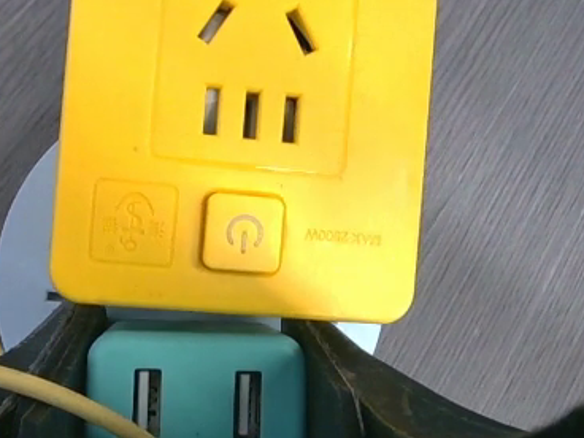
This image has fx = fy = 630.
**Scanning this photo from bottom to top, which do you reach first, the teal USB charger or the plug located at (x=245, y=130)?**
The teal USB charger.

**If you crop this photo a little at a time from the top edge, which of the plug or the teal USB charger gets cut off first?**
The plug.

